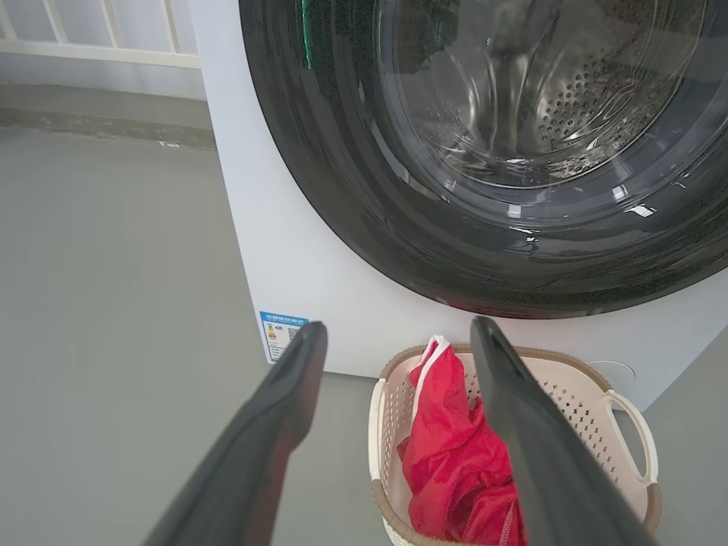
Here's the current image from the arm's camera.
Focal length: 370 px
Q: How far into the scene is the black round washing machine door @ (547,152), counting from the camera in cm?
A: about 31.1 cm
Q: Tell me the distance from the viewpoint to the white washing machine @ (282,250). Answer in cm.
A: about 40.6 cm
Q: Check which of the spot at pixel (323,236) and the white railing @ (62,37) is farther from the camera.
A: the white railing @ (62,37)
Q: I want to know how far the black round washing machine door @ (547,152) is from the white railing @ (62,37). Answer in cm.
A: about 124.1 cm
